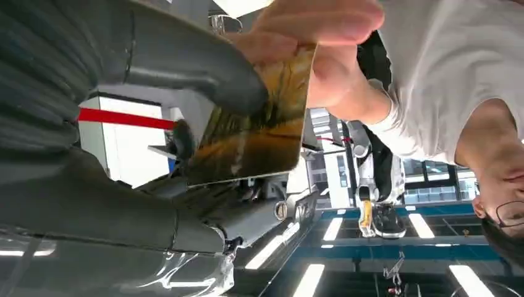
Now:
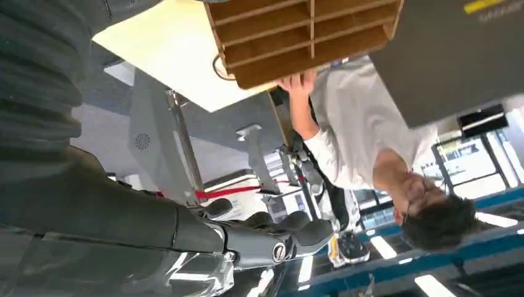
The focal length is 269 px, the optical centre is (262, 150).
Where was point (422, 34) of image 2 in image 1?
out of view
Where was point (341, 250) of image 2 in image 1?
[374, 221]
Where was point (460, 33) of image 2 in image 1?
out of view
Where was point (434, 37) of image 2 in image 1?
out of view
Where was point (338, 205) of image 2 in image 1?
[382, 173]
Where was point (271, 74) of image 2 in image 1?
out of view
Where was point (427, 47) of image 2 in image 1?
out of view
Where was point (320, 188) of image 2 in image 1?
[365, 150]
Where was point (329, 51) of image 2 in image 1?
out of view
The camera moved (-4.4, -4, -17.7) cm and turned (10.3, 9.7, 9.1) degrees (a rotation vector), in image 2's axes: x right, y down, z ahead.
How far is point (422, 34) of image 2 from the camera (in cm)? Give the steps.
In image 1: out of view, so can't triangulate
Depth ≈ 37.6 cm
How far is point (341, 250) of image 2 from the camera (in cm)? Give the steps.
In image 1: (374, 221)
Lens distortion: small
Without the rotation = (374, 221) rotated by (-10.3, -9.7, -9.1) degrees = (342, 254)
Shift in y = 254 - 250 = 4 px, too small to triangulate
Depth ≈ 200.9 cm
